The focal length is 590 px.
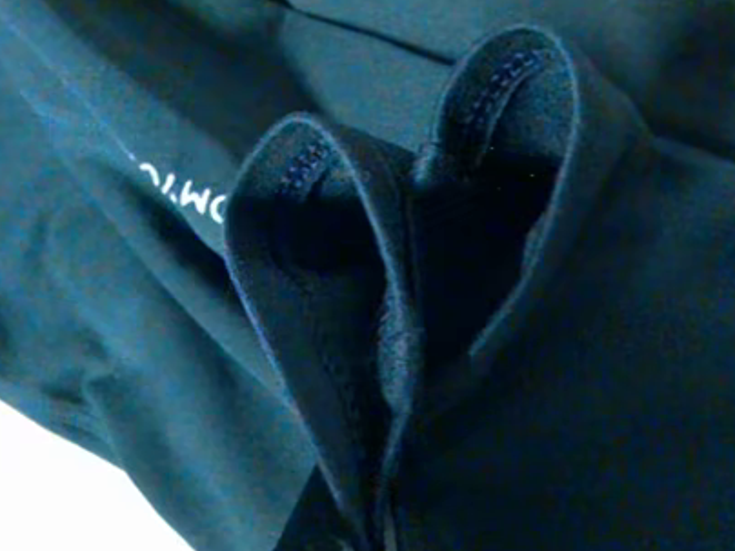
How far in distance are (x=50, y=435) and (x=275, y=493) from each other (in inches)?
3.98

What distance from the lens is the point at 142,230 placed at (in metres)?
0.182

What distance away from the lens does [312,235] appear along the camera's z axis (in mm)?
120

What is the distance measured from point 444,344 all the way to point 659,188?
6.5cm

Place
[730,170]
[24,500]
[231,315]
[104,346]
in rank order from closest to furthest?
1. [730,170]
2. [231,315]
3. [104,346]
4. [24,500]

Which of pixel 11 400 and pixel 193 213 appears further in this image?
pixel 11 400

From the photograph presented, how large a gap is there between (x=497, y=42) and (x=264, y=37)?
0.087 metres

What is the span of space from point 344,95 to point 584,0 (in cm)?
6.9

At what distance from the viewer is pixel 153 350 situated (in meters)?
0.186

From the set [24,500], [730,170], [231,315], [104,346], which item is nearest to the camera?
[730,170]

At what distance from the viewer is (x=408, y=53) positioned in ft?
0.544

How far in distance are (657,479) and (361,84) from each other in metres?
0.131

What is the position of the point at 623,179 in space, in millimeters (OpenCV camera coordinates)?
(61, -23, 140)

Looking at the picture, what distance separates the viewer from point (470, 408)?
0.472 ft

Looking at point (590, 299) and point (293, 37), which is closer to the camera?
point (590, 299)

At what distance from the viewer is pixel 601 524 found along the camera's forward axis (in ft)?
0.479

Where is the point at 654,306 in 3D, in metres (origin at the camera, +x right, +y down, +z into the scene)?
(0.069, 0.007, 0.142)

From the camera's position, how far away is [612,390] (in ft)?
0.473

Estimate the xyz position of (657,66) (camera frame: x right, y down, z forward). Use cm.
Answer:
(7.2, -5.2, 14.6)

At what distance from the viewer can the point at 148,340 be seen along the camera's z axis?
187 mm

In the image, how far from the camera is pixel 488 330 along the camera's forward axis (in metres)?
0.132

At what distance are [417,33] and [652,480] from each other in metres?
0.133

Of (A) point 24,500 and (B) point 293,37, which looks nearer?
(B) point 293,37
